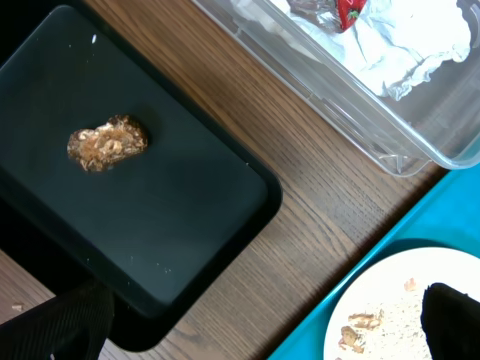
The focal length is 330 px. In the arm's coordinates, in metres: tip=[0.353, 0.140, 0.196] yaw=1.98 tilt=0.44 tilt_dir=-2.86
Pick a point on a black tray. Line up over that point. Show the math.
Black tray: pixel (146, 225)
Spot straight below the gripper: (254, 213)
Gap right in the image ≈ -0.098 m
Gap up in the image ≈ -0.012 m
Image right, in the arm's axes = (cos(yaw), sin(yaw)) = (cos(1.98), sin(1.98)) = (-0.398, 0.917)
Image up, in the arm's axes = (-sin(yaw), cos(yaw)) = (-0.917, -0.398)
Move = gap right * image right + gap up * image up = -0.098 * (-0.398, 0.917) + (-0.012) * (-0.917, -0.398) = (0.050, -0.085) m
New position = tip + move = (0.353, 0.140) + (0.050, -0.085) = (0.403, 0.055) m
Distance to move = sqrt(0.050^2 + (-0.085)^2) = 0.099 m
Lined up before the move (within 0.02 m)? 0.099 >= 0.02, so no
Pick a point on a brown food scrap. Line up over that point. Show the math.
Brown food scrap: pixel (100, 146)
Spot straight below the gripper: (254, 213)
Gap right in the image ≈ -0.130 m
Gap up in the image ≈ 0.057 m
Image right, in the arm's axes = (cos(yaw), sin(yaw)) = (cos(1.98), sin(1.98)) = (-0.398, 0.917)
Image up, in the arm's axes = (-sin(yaw), cos(yaw)) = (-0.917, -0.398)
Move = gap right * image right + gap up * image up = -0.130 * (-0.398, 0.917) + 0.057 * (-0.917, -0.398) = (-0.001, -0.142) m
New position = tip + move = (0.353, 0.140) + (-0.001, -0.142) = (0.352, -0.002) m
Distance to move = sqrt((-0.001)^2 + (-0.142)^2) = 0.142 m
Lined up before the move (within 0.02 m)? 0.142 >= 0.02, so no
